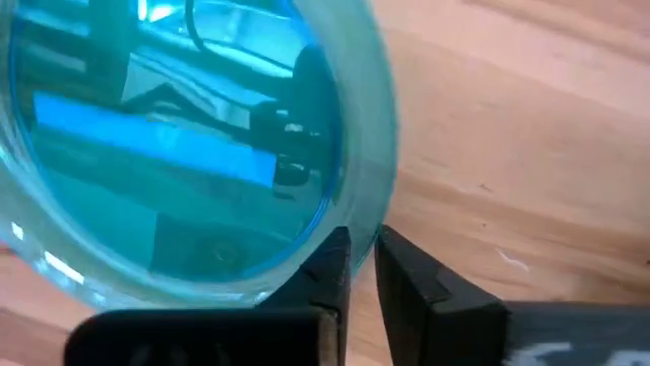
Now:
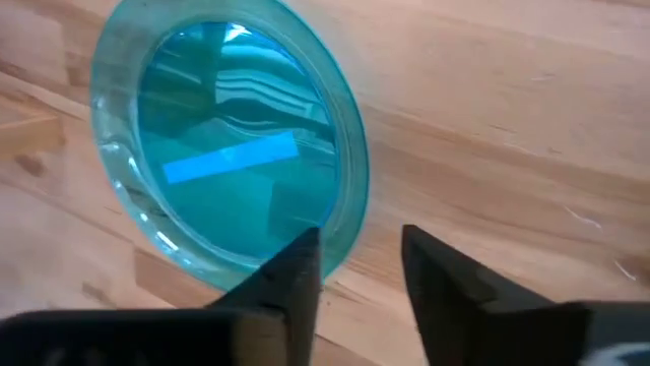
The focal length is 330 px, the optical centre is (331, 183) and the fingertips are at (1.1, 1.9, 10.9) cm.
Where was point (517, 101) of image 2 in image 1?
[452, 131]
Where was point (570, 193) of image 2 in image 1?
[500, 234]
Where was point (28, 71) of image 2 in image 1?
out of view
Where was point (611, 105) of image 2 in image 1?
[546, 141]
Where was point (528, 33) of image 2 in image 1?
[470, 53]
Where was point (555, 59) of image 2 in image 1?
[495, 87]
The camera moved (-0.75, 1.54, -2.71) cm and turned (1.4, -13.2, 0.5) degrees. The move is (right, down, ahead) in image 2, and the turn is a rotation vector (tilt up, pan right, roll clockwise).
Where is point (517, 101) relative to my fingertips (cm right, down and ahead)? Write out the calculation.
Same point in image 1: (452, 131)
Lens distortion: small
Without the rotation = (452, 131) rotated by (-1.4, 13.2, -0.5) degrees = (547, 132)
Parallax in y = 132 - 101 = 31 px
Pixels from centre = 132 - 183 = -51 px
Depth = (focal length * move down - pixels from centre * move ahead) / parallax = (330 * 1.54 - (-51) * (-2.71)) / 31 = (508.2 - 138.21) / 31 = 369.99 / 31 = 11.9 cm
Right of the camera = (x - centre x) * depth / focal length = (517 - 331) * 11.9 / 330 = 6.7 cm
Down from the camera = (y - centre y) * depth / focal length = (101 - 183) * 11.9 / 330 = -3.0 cm
From the fingertips = (right, down, depth) - fingertips = (6.7, -3.0, 11.9) - (1.1, 1.9, 10.9) = (5.6, -4.9, 1.0) cm
Between the fingers? no
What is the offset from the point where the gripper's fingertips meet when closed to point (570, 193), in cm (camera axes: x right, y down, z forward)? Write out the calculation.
Same point in image 1: (500, 234)
Lens distortion: small
Without the rotation = (500, 234) rotated by (-1.4, 13.2, -0.5) degrees = (613, 250)
Parallax in y = 250 - 193 = 57 px
Pixels from centre = 250 - 183 = 67 px
Depth = (focal length * move down - pixels from centre * move ahead) / parallax = (330 * 1.54 - 67 * (-2.71)) / 57 = (508.2 - (-181.57)) / 57 = 689.77 / 57 = 12.1 cm
Right of the camera = (x - centre x) * depth / focal length = (570 - 331) * 12.1 / 330 = 8.8 cm
Down from the camera = (y - centre y) * depth / focal length = (193 - 183) * 12.1 / 330 = 0.4 cm
From the fingertips = (right, down, depth) - fingertips = (8.8, 0.4, 12.1) - (1.1, 1.9, 10.9) = (7.7, -1.5, 1.2) cm
Between the fingers? no
